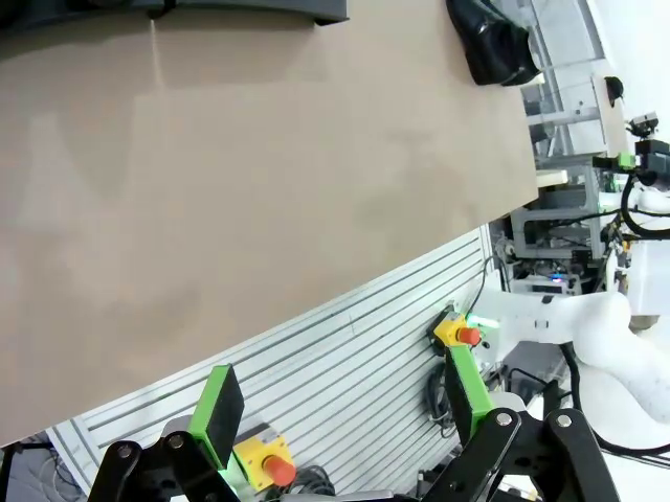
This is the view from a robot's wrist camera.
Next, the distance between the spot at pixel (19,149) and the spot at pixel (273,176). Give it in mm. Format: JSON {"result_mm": 273}
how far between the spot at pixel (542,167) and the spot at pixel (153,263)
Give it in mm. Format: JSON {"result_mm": 3005}
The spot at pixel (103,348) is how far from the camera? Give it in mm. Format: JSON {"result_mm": 302}
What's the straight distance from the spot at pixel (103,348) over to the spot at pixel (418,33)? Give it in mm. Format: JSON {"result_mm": 657}
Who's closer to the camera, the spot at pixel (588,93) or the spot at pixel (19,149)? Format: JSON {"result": "spot at pixel (19,149)"}
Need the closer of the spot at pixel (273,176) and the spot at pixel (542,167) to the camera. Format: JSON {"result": "spot at pixel (273,176)"}
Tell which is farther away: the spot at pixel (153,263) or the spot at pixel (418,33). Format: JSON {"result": "spot at pixel (418,33)"}
